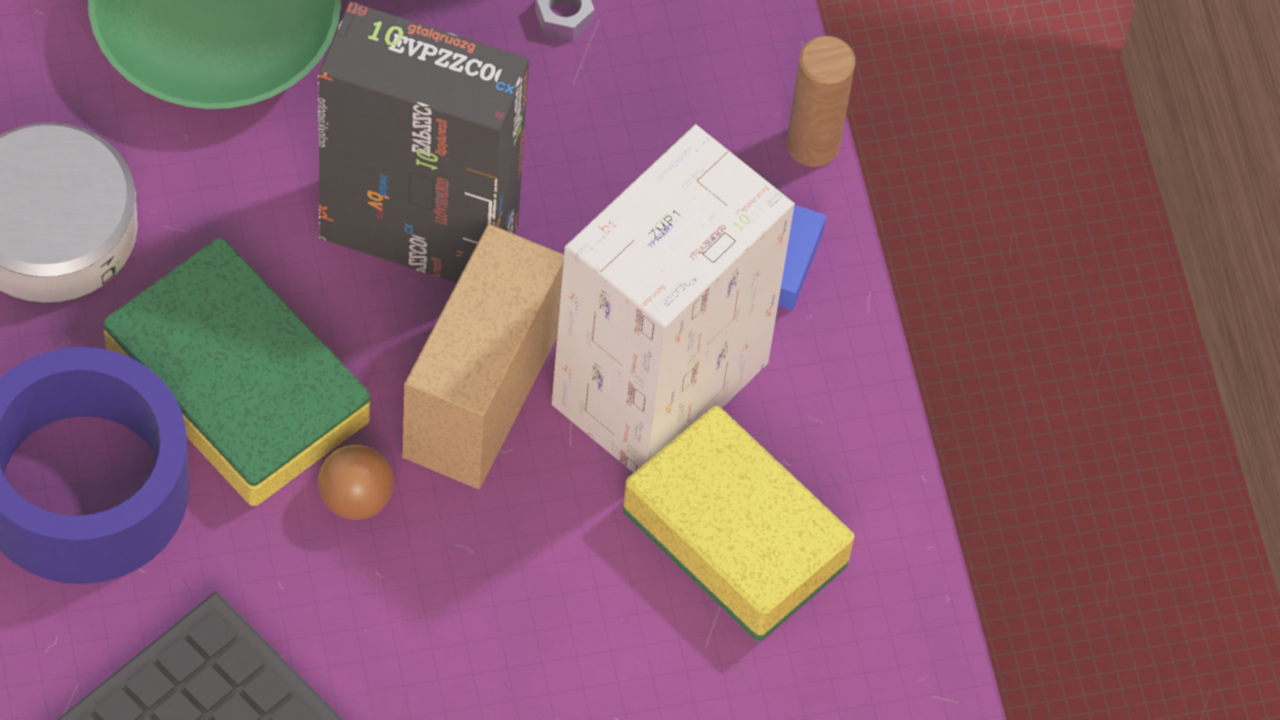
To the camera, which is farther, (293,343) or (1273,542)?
(1273,542)

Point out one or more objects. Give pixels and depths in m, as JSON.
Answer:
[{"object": "sponge", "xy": [240, 370], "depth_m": 2.356}, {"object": "ball", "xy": [355, 482], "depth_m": 2.325}]

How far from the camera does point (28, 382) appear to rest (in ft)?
7.624

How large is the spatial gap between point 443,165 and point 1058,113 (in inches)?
38.26

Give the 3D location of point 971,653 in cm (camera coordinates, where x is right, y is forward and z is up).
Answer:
(15.6, 233.8, -13.8)

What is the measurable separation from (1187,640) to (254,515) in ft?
2.866

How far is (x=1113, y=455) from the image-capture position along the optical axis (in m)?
3.104

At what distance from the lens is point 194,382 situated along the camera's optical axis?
2.351m

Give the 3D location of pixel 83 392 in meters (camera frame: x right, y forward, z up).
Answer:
(-0.263, 2.348, -0.015)

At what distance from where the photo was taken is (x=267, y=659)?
7.551 feet

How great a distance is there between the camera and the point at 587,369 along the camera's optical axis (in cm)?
232.6

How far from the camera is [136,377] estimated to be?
232.8cm

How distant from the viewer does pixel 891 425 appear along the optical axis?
2392 millimetres

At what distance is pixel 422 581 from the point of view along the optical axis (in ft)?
7.677

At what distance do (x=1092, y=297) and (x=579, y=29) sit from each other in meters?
0.759

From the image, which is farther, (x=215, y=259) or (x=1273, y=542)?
(x=1273, y=542)

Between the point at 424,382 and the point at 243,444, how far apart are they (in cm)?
9.8
